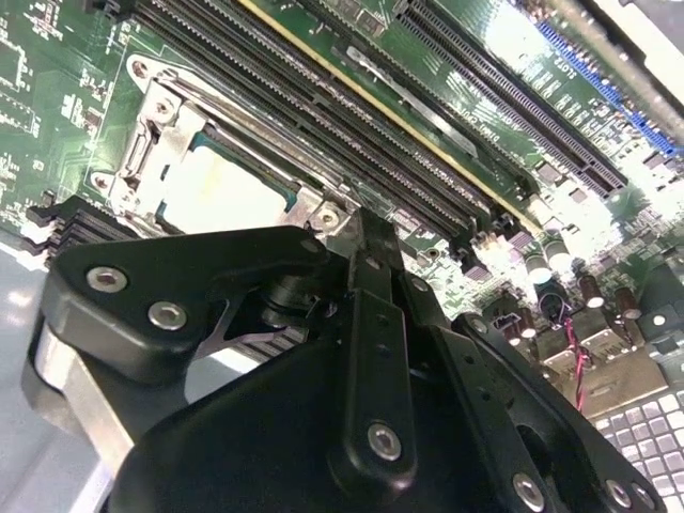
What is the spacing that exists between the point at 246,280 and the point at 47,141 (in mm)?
133

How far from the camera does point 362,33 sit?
0.127 metres

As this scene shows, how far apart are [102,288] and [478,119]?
120 mm

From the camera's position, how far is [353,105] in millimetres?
139

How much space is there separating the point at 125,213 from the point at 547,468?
175mm

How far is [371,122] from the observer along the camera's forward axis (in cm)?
14.2

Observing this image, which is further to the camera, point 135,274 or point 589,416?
point 589,416

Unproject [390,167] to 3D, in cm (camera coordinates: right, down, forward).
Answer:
(1.8, -3.1, 15.1)

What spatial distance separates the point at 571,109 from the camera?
132mm

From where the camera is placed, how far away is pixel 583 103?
13.0 centimetres

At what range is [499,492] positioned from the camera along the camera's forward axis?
0.062m

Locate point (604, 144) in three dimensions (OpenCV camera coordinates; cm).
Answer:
(8.7, -3.6, 13.8)

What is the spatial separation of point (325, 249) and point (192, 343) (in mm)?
56

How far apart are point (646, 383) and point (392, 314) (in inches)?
5.00

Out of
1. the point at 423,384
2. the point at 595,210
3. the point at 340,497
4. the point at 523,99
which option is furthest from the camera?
the point at 595,210

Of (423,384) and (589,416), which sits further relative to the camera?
(589,416)

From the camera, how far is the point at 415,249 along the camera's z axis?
176 millimetres

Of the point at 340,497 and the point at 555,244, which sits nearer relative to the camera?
the point at 340,497

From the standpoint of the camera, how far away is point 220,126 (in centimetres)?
14.9

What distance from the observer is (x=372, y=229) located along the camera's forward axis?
0.146 meters

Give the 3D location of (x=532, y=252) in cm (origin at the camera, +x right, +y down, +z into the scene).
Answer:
(7.7, -0.1, 16.8)

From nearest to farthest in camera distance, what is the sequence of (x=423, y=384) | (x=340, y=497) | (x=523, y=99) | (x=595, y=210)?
(x=340, y=497) < (x=423, y=384) < (x=523, y=99) < (x=595, y=210)
